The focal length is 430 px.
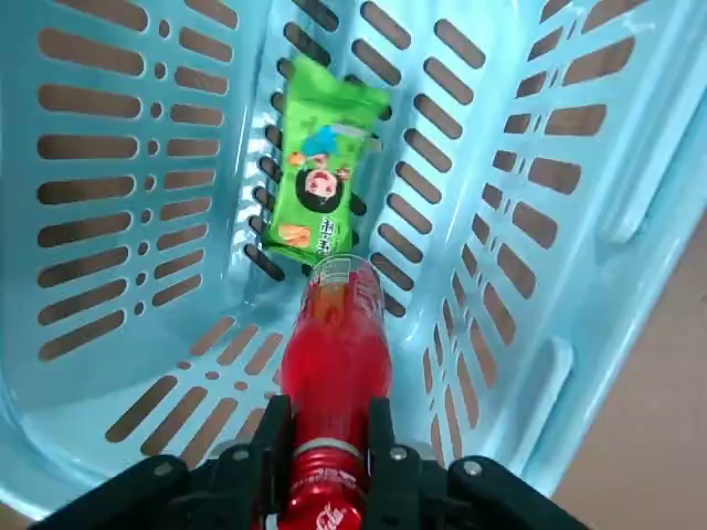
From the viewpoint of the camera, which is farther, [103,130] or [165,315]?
[165,315]

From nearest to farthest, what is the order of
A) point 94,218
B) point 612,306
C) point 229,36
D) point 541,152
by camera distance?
point 612,306, point 541,152, point 94,218, point 229,36

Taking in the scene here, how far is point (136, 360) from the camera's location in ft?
0.799

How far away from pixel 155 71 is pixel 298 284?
6.62 inches

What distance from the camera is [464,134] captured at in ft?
0.896

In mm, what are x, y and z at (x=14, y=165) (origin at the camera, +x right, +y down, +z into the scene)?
(-127, -38, 159)

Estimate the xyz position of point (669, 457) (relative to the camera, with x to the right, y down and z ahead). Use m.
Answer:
(0.232, 0.141, 0.313)

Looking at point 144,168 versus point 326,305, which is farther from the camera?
point 144,168

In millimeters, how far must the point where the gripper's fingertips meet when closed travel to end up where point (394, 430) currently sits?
96

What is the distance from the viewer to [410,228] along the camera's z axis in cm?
29.7

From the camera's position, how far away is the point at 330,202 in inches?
10.50

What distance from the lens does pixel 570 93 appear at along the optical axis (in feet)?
0.524

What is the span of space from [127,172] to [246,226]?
11.3cm

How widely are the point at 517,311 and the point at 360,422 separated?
2.71 inches

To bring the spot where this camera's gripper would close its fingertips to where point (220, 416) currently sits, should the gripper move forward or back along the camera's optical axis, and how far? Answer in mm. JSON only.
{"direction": "forward", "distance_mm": 77}

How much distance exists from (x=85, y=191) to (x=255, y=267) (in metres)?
0.146

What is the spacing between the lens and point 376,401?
140 millimetres

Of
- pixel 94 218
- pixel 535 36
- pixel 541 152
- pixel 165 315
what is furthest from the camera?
pixel 165 315

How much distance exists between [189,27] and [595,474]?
0.408 m

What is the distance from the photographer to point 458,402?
0.196 m

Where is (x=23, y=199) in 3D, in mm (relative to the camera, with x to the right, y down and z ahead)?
(-130, -27, 167)

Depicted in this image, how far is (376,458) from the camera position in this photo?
0.106m

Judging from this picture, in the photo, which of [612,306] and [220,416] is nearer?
[612,306]

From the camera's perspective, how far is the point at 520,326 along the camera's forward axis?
150 millimetres

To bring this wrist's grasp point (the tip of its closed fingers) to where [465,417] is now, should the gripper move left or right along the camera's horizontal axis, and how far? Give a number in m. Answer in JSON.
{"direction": "right", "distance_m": 0.056}

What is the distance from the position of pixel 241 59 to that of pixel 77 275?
0.162 meters

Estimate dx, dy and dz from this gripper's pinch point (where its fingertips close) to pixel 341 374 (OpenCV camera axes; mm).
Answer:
(4, -15, 2)
